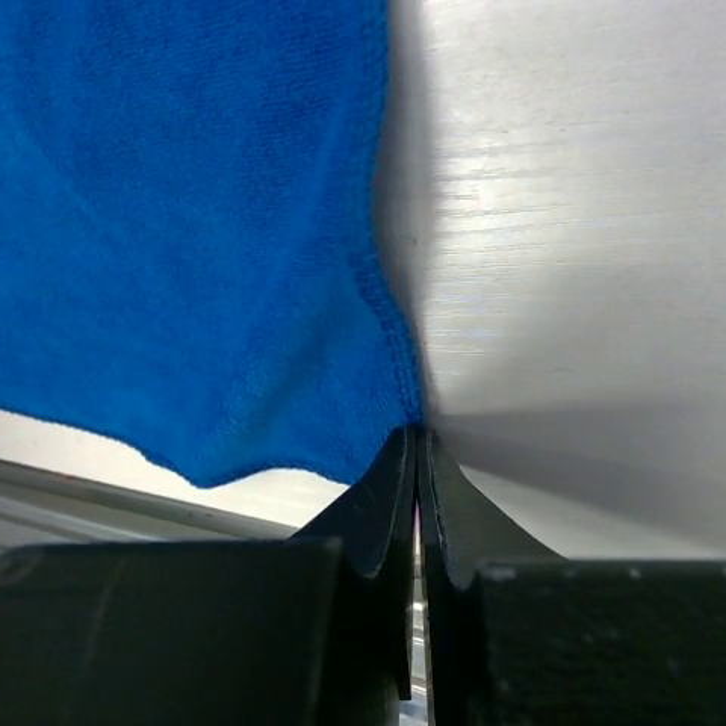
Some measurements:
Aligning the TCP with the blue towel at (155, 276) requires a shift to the left.
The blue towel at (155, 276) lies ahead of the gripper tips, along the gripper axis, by 42 millimetres.
